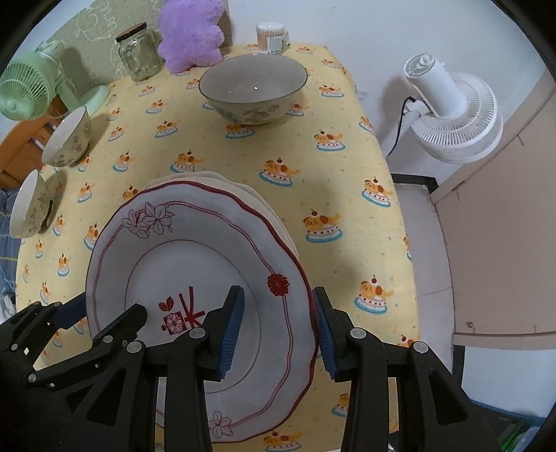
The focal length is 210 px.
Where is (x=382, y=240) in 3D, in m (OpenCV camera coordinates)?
(0.114, 0.002, 0.210)

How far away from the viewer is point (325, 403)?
0.161m

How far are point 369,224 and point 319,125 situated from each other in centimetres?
14.8

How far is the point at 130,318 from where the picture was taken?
115 mm

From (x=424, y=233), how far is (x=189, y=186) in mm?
1217

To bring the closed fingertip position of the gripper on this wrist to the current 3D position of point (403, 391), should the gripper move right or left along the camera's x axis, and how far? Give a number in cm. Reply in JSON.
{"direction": "right", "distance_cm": 4.8}

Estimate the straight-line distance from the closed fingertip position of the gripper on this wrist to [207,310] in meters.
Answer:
0.049

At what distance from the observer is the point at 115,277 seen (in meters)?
0.131

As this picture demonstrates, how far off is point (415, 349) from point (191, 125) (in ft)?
1.081

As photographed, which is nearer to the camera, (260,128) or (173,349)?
(173,349)

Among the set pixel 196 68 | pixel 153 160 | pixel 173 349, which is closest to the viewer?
pixel 173 349

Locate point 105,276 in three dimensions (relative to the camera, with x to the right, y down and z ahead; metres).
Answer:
(-0.134, 0.030, 0.126)

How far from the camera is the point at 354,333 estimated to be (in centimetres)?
7.6

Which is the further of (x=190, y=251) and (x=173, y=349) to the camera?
(x=190, y=251)

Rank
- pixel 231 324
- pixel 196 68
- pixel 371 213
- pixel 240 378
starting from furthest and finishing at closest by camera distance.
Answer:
pixel 196 68, pixel 371 213, pixel 240 378, pixel 231 324

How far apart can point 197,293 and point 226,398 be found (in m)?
0.077

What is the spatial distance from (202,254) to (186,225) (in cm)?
2.2

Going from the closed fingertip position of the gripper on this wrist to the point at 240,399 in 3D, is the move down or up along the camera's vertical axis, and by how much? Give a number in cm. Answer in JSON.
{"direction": "down", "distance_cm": 6.6}

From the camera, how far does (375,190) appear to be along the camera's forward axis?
227 mm

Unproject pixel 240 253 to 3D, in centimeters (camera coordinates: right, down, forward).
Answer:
(-2.0, 0.9, 12.2)

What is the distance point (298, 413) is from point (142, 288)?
0.600 ft

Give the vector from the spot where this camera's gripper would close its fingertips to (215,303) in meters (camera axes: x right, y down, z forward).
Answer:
(-0.041, 0.006, 0.003)

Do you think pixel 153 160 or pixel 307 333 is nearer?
pixel 307 333

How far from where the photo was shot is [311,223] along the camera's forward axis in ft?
0.703

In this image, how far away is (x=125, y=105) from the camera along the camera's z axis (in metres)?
0.285

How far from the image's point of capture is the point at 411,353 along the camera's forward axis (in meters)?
0.062

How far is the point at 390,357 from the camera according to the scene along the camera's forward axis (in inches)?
2.59
